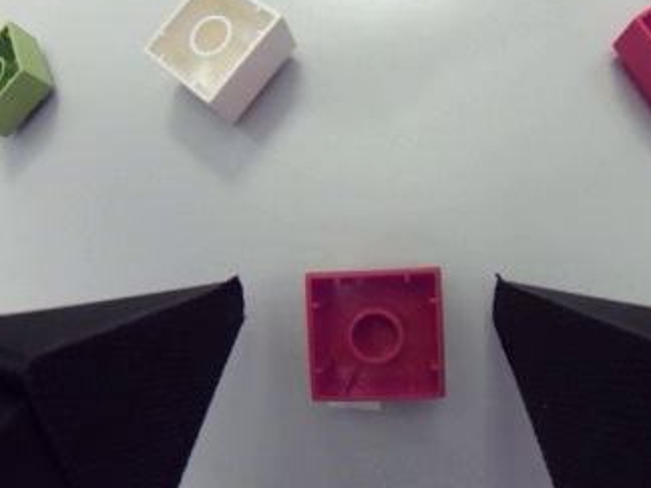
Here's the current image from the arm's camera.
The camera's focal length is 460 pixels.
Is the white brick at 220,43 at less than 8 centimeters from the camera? no
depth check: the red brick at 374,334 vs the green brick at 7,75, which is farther the green brick
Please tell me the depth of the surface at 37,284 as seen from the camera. 14.9 centimeters
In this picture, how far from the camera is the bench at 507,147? 12.2 centimeters
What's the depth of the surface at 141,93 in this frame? 14.3 centimeters
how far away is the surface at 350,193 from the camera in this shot 12.9 centimeters
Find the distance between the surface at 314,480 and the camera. 12.8 centimeters
